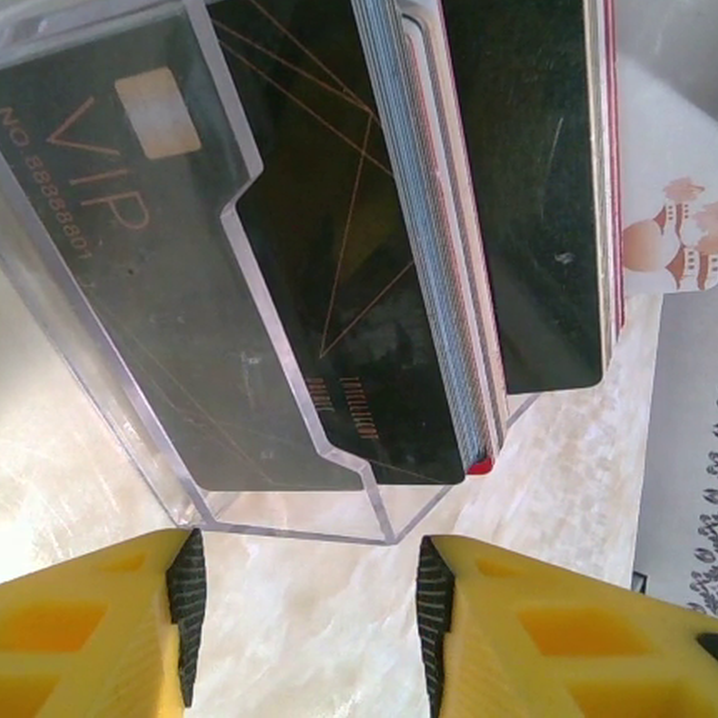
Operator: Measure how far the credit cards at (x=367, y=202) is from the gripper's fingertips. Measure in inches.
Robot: Approximately 2.0 in
